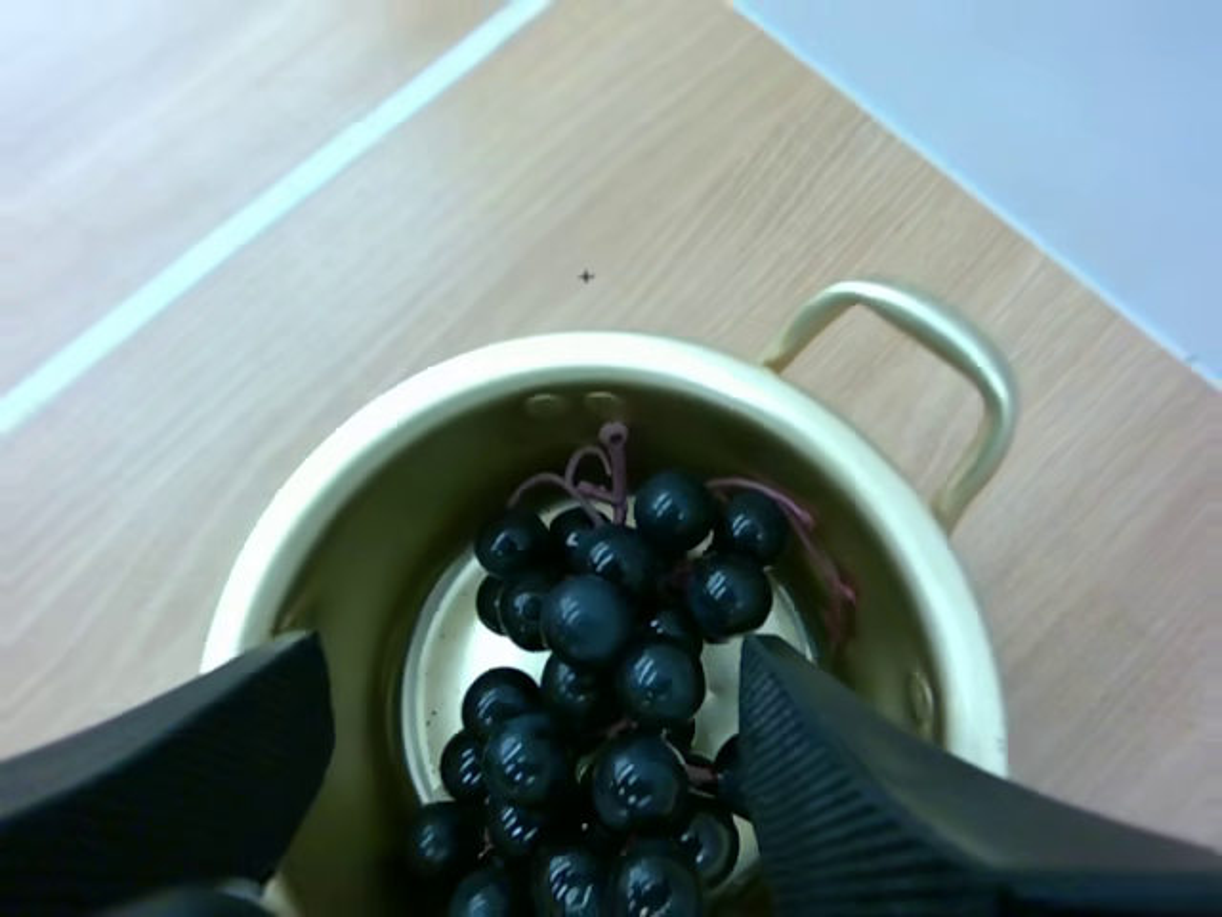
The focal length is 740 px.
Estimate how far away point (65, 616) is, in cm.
23.7
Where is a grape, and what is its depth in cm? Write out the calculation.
Pixel: (611, 633)
Edges: (550, 592), (621, 649)
Apparent size = √((621 − 550)² + (649 − 592)²) = 91 px
True size ≈ 1.9 cm
Depth = focal length × true size ÷ apparent size = 740 × 1.9 ÷ 91 = 15.5 cm
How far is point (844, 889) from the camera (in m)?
0.075
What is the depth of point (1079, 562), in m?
0.218
